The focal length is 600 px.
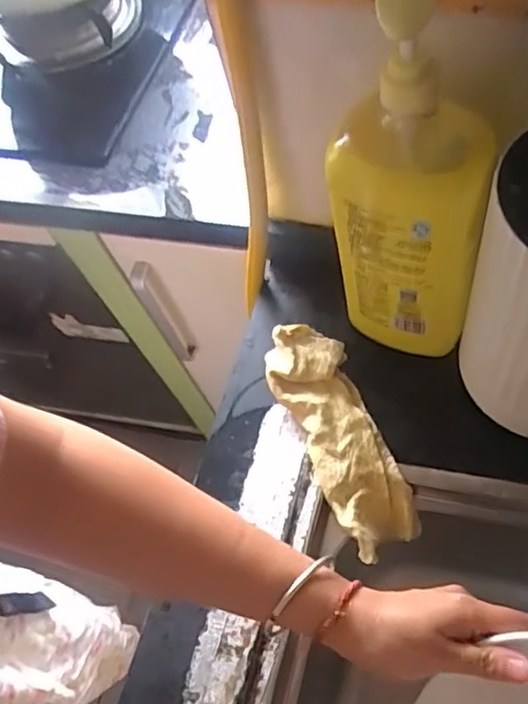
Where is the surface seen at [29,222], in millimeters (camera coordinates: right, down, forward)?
(-260, -143, 771)

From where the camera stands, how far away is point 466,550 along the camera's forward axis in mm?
497

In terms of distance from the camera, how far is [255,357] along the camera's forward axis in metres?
0.578

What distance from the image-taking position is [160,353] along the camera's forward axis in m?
0.968

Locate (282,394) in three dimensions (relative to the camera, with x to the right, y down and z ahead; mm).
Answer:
(19, 38, 517)

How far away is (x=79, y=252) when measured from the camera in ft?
2.668

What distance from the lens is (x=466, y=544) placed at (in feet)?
1.631

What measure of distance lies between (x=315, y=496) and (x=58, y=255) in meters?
0.554

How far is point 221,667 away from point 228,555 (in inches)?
5.61

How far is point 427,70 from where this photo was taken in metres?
0.338

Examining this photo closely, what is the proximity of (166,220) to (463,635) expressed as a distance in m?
0.525

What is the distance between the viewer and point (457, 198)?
0.377 metres

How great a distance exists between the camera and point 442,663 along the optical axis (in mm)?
321

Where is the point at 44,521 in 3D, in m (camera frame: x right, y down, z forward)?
(-0.121, 0.098, 0.357)

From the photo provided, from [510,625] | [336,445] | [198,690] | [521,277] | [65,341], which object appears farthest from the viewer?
[65,341]

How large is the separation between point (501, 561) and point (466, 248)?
0.898 ft

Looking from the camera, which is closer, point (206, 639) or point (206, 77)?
point (206, 639)

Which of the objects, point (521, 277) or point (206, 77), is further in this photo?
point (206, 77)

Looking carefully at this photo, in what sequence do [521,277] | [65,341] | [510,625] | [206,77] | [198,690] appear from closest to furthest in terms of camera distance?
1. [510,625]
2. [521,277]
3. [198,690]
4. [65,341]
5. [206,77]

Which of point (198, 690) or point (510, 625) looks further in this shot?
point (198, 690)

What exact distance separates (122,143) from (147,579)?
55.7cm

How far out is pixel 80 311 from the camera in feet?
3.200

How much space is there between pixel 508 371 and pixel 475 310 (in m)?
0.059
